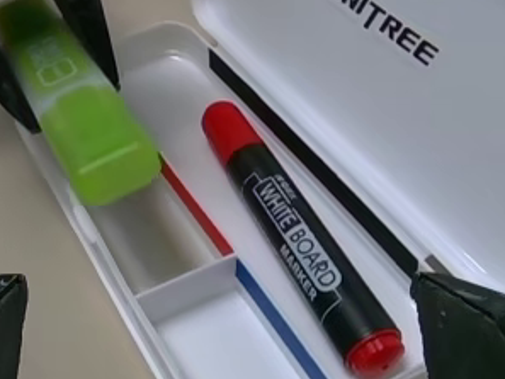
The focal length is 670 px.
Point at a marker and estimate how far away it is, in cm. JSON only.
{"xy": [354, 318], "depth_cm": 18.7}
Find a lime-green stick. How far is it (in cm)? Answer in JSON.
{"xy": [104, 150], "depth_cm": 19.2}
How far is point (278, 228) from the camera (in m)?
0.212
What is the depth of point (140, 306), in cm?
19.7
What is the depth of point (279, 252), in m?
0.210
